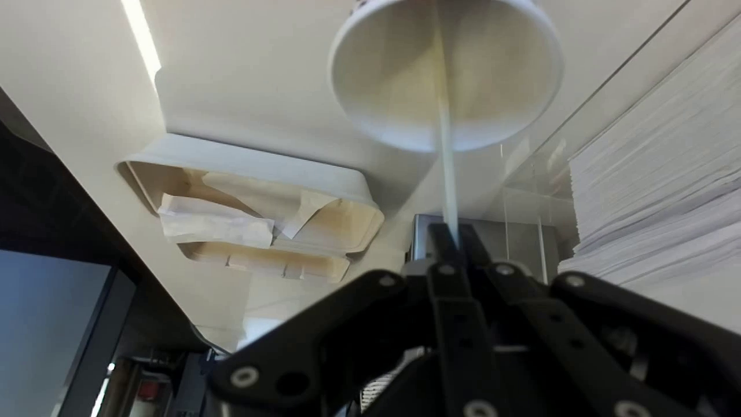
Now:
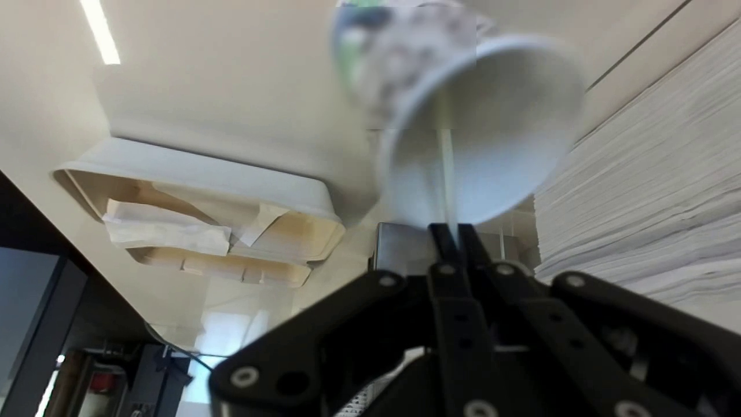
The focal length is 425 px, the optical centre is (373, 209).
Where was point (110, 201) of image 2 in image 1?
[164, 195]
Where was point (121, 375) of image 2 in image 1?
[167, 383]
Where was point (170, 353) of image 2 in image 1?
[213, 357]
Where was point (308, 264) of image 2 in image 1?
[347, 256]
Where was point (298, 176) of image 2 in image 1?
[337, 167]
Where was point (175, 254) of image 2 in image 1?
[221, 250]
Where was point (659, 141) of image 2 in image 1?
[698, 109]
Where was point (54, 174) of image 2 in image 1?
[117, 166]
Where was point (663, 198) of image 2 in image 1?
[703, 164]
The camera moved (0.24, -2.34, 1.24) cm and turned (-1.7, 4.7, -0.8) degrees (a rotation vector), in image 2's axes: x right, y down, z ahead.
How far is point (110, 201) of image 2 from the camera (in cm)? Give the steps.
Match in image 1: (164, 195)
Lens distortion: small
Without the rotation = (164, 195) rotated by (1.7, -4.7, 0.8) degrees = (119, 178)
Disparity in y = 178 - 201 = -23 px
Pixels from centre = 178 - 209 = -31 px
Depth = (focal length * move down - pixels from centre * move ahead) / disparity = (425 * (-2.34) - (-31) * 1.24) / (-23) = (-994.5 - (-38.44)) / (-23) = -956.06 / (-23) = 41.6 cm
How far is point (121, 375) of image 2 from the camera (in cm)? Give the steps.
Match in image 1: (167, 383)
Lens distortion: small
Without the rotation = (167, 383) rotated by (1.7, -4.7, 0.8) degrees = (122, 373)
Disparity in y = 373 - 375 = -2 px, too small to triangulate
Depth ≈ 504.3 cm
